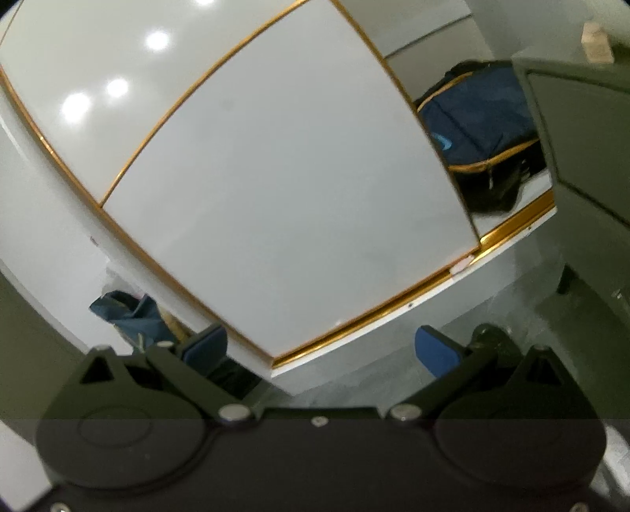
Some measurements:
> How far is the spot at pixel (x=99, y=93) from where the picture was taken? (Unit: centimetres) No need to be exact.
34 cm.
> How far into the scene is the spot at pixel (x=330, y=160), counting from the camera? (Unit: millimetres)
442 mm.
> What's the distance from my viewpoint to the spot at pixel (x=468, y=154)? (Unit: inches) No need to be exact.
22 in.
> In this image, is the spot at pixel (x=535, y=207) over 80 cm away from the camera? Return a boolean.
False
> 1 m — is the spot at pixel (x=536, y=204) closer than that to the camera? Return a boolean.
True
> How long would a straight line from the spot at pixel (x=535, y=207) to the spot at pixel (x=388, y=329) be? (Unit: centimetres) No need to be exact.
43 cm.
